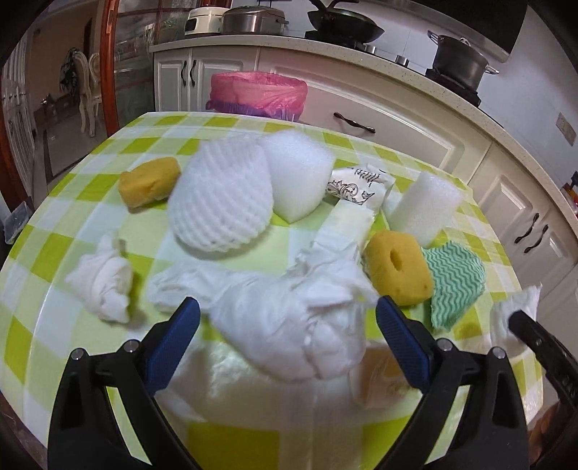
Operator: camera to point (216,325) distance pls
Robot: The camera is 110 millimeters from point (216,325).
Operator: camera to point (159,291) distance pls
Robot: The camera is 130 millimeters from point (159,291).
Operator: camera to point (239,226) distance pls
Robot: The camera is 163 millimeters from point (239,226).
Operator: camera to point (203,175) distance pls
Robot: The camera is 135 millimeters from point (203,175).
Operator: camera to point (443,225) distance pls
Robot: The camera is 203 millimeters from point (443,225).
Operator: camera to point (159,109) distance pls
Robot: The camera is 967 millimeters from point (159,109).
